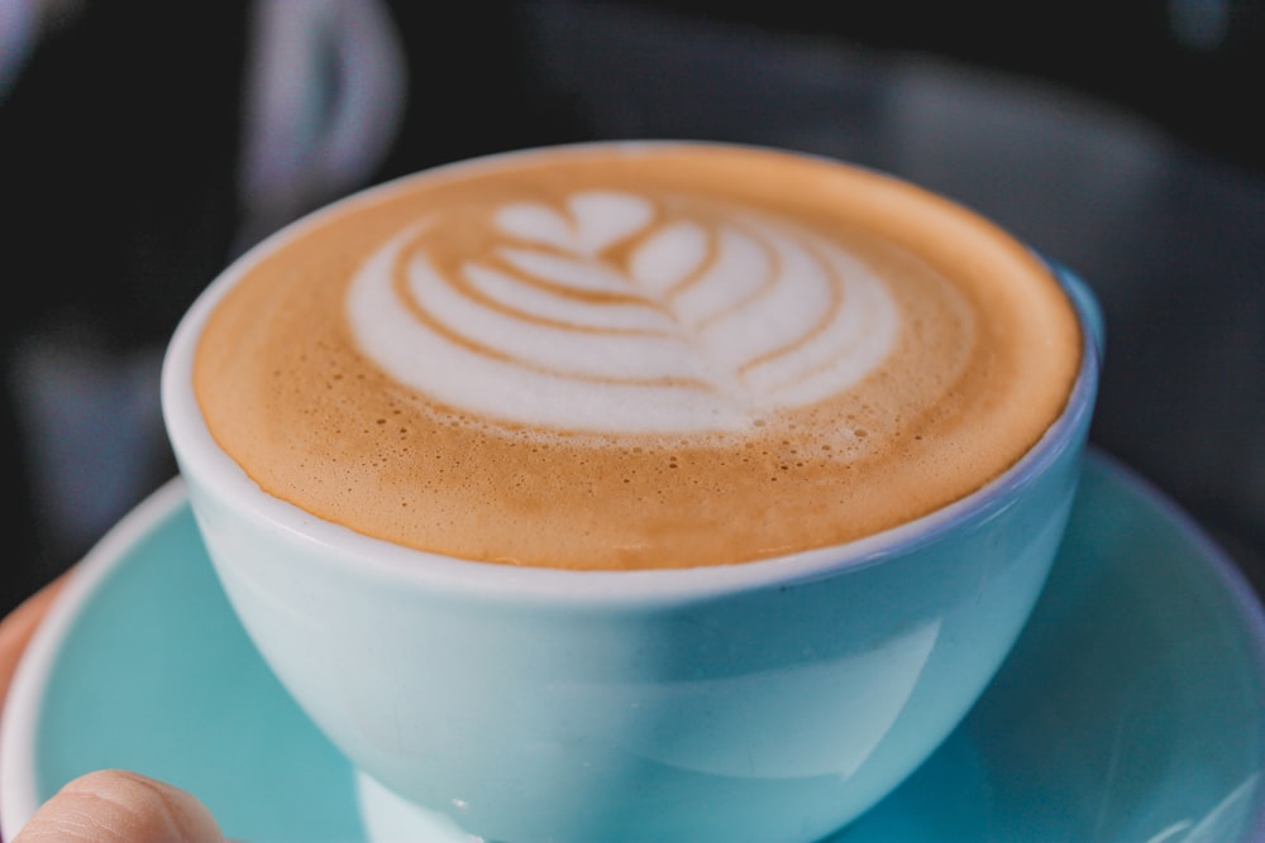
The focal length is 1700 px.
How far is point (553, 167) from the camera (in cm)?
22.7
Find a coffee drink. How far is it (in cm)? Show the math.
Position in the image: (636, 357)
Endpoints: (194, 376), (1079, 344)
Span in pixels = √((1079 − 194)² + (376 − 344)²) = 886 px
Physical span ≈ 9.1 cm
Depth = focal length × physical span / span in pixels = 1700 × 9.1 / 886 = 17.5 cm
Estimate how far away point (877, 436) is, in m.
0.16
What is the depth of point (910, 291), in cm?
18.9
